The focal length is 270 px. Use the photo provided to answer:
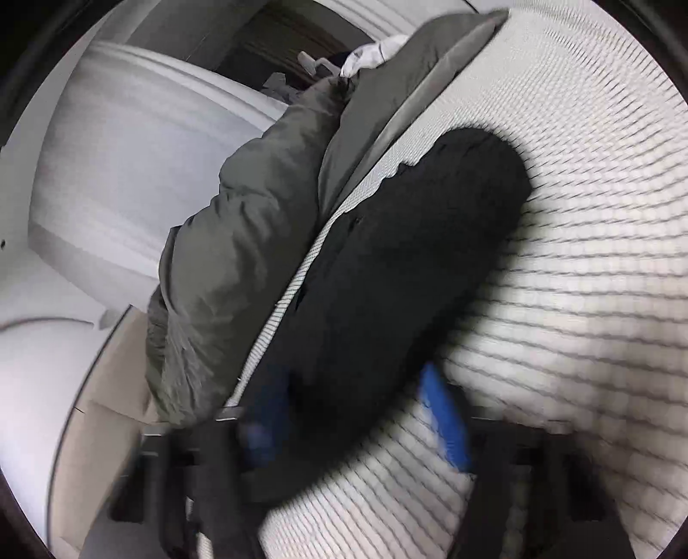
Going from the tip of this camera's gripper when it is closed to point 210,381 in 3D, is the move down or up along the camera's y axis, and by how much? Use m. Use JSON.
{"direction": "down", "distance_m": 0.186}

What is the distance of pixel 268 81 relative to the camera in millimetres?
2122

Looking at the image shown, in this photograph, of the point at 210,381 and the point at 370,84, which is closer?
the point at 370,84

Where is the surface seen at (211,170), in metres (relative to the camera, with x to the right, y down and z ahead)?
(-0.893, -0.791, 1.413)

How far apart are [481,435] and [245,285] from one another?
0.48m

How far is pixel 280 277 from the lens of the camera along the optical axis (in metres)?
0.49

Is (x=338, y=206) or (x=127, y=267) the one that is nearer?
(x=338, y=206)

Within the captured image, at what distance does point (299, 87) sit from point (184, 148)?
183.4 cm

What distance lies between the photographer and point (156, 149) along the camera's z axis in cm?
118.5

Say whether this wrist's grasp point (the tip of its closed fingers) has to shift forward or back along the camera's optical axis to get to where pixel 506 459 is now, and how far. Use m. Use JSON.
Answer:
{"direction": "back", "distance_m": 0.078}

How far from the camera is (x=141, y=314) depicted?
1702mm

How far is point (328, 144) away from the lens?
0.47 m

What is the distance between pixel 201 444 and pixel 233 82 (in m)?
1.76

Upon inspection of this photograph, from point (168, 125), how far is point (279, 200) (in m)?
1.50

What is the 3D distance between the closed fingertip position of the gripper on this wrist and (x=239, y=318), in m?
0.43

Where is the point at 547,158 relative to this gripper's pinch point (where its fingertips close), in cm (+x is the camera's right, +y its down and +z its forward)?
(14.2, -13.2, 0.0)

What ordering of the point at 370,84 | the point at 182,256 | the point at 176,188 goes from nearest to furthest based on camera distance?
1. the point at 370,84
2. the point at 182,256
3. the point at 176,188

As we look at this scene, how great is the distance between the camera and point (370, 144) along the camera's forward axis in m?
0.41

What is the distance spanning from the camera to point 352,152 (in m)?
0.43

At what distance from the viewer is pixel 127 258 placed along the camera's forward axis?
1518 millimetres

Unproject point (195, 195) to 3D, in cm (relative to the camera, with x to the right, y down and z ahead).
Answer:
(-104.3, -65.0, 148.8)

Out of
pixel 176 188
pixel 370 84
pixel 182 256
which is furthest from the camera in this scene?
pixel 176 188

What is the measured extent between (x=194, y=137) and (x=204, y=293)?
4.603 feet

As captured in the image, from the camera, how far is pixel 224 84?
1.06 metres

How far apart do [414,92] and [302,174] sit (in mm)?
258

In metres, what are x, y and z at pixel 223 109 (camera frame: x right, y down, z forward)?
(-0.755, -1.101, 1.173)

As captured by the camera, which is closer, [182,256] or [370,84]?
[370,84]
